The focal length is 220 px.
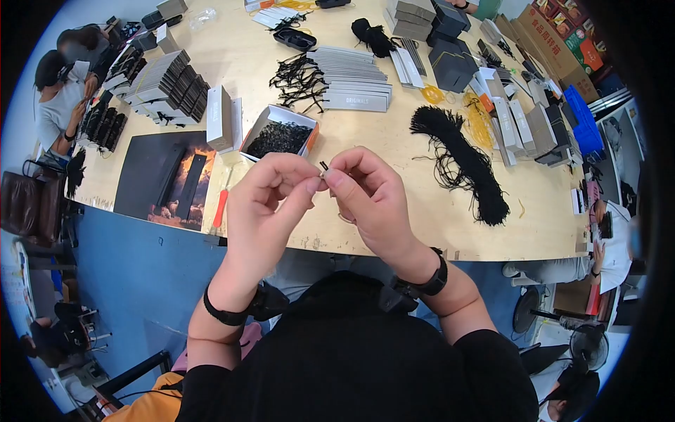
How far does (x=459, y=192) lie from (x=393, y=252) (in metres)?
0.278

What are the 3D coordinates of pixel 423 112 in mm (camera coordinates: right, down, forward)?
(209, -204, 384)

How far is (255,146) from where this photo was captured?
358mm

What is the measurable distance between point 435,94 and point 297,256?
0.502 meters

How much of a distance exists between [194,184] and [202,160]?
0.161 feet

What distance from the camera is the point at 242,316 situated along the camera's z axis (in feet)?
0.750

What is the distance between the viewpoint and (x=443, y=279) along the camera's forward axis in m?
0.229

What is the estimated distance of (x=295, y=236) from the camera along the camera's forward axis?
34.5cm

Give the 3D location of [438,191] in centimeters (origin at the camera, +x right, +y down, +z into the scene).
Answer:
(21.7, -3.4, 36.6)

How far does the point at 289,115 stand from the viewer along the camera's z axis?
365mm

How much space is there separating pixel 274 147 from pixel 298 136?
0.153 ft

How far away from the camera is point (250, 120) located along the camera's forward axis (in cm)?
37.4

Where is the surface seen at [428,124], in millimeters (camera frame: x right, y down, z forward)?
(214, -175, 382)

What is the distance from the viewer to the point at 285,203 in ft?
0.559

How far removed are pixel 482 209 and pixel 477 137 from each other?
0.174m

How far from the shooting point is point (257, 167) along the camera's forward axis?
16.0cm

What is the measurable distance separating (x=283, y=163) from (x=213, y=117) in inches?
10.08

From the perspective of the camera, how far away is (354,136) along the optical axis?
1.240 ft
